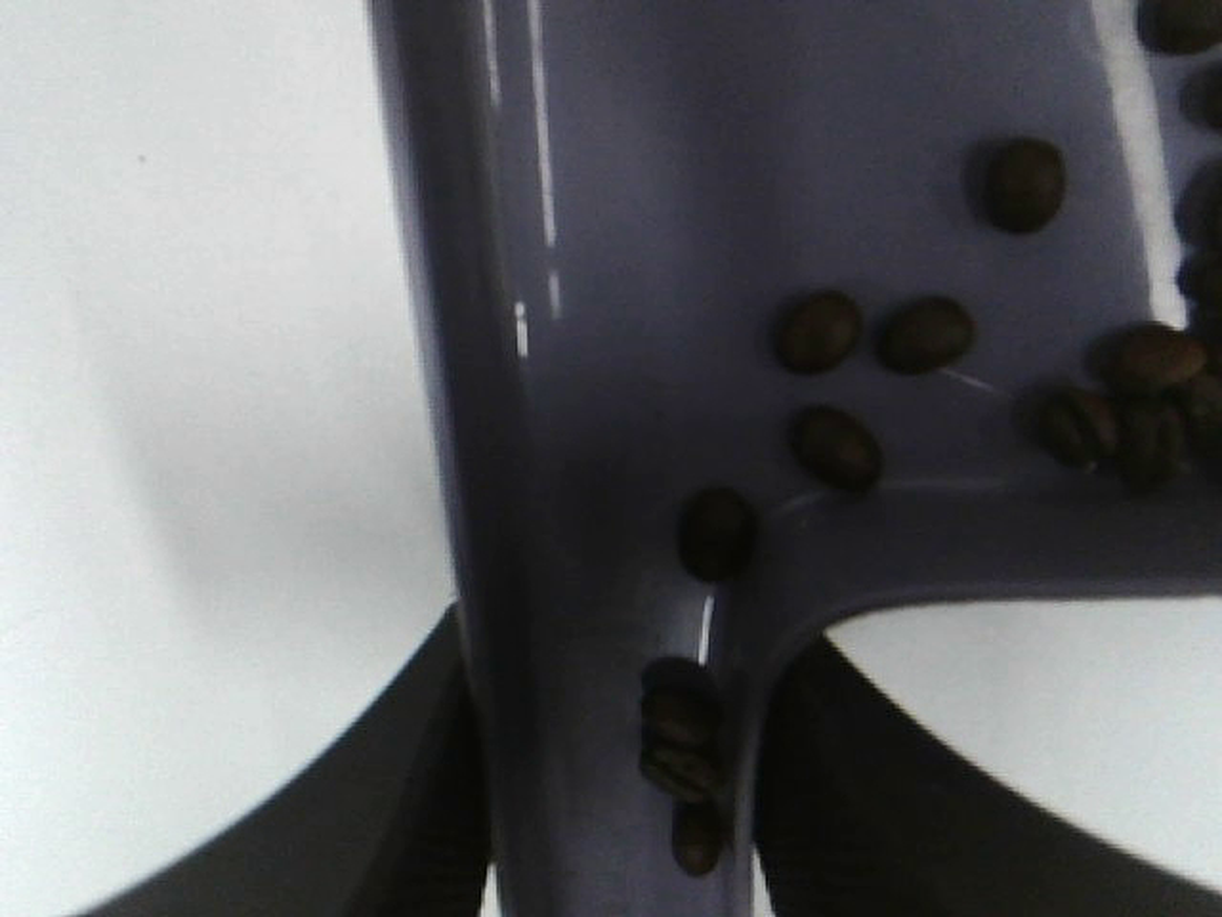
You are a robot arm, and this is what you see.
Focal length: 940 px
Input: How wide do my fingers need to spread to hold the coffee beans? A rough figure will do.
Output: ~1 centimetre.
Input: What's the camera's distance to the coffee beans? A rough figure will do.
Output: ~11 centimetres.
